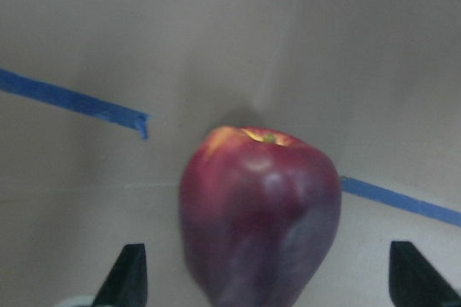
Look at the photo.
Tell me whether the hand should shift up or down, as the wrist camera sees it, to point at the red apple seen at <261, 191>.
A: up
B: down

A: up

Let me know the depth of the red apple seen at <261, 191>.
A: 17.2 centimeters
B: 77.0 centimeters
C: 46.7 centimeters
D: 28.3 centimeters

A: 17.2 centimeters

